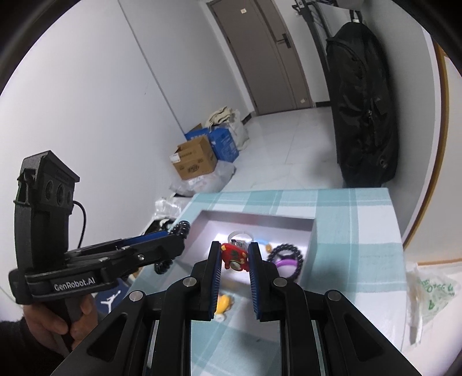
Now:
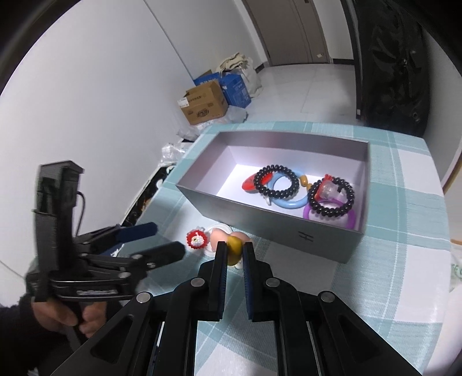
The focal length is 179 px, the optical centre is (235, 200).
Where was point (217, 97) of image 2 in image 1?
[206, 153]
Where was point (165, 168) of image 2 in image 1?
[158, 221]
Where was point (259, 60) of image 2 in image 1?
[246, 110]
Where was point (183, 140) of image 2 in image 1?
[175, 195]
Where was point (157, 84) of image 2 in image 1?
[151, 138]
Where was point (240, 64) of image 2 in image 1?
[228, 118]
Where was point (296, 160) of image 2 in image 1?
[262, 232]
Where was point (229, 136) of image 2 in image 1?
[209, 214]
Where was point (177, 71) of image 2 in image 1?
[169, 125]
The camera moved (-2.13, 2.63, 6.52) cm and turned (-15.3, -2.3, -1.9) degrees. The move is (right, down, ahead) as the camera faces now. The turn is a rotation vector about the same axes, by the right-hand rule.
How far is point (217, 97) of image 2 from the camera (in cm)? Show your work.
Match in image 1: (206, 153)
Lens distortion: too large to triangulate
Depth by eye ≈ 98.7 cm
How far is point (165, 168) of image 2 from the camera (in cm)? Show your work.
Match in image 1: (158, 221)
Lens distortion: too large to triangulate
Depth by eye ≈ 108.1 cm
